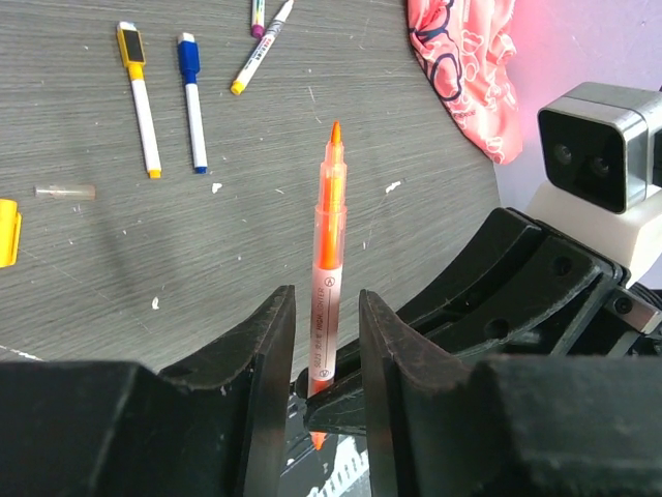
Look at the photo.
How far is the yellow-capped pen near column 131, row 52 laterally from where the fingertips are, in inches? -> Estimate: 5.6 in left.
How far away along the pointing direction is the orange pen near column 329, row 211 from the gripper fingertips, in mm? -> 6 mm more.
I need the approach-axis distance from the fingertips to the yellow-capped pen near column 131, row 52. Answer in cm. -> Still 21.3 cm.
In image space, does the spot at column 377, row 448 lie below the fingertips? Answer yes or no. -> Yes.
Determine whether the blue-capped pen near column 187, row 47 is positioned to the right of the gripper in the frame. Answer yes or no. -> no
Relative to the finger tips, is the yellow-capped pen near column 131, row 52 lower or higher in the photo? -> In the photo, the yellow-capped pen near column 131, row 52 appears higher than the finger tips.
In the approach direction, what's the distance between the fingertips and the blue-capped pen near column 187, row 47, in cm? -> The blue-capped pen near column 187, row 47: 24.4 cm.
